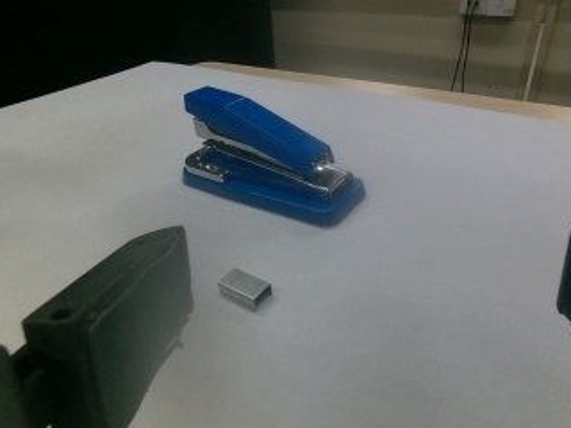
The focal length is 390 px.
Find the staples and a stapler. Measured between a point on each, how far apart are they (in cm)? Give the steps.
Staples: pixel (243, 288), depth ≈ 18.9 cm
Stapler: pixel (268, 156), depth ≈ 24.7 cm
Gap across the image ≈ 7.3 cm
Depth gap = 24.7 - 18.9 = 5.8 cm
Straight-line distance = √(gap across the image² + depth gap²) = √(7.3² + 5.8²) = 9.3 cm
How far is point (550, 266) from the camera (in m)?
0.200
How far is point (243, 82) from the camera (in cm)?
48.2
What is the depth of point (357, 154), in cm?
31.2
